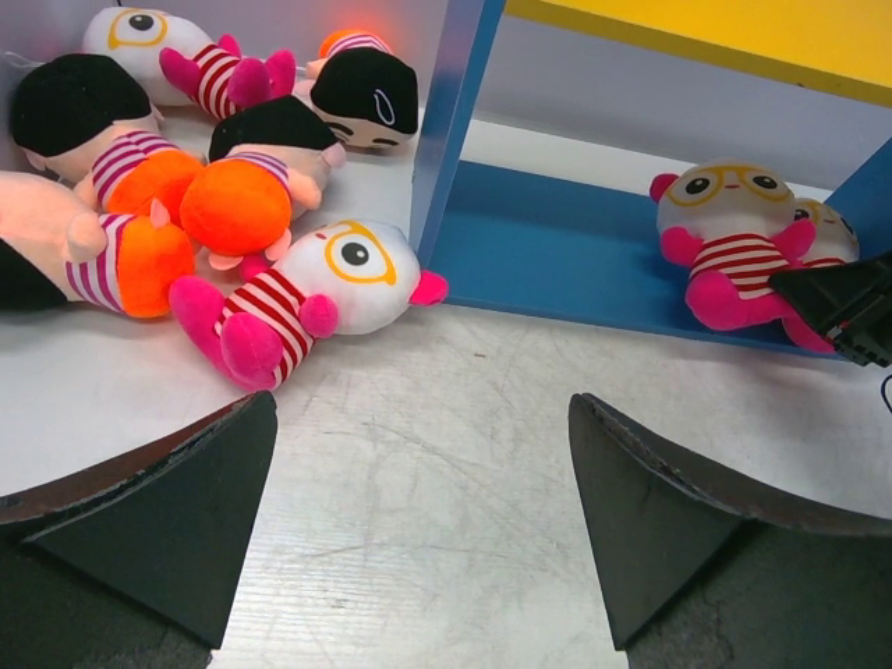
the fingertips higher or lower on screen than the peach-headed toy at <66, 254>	lower
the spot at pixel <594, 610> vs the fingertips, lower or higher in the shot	lower
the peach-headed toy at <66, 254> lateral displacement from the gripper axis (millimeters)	left by 256
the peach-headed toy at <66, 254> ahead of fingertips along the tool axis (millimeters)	195
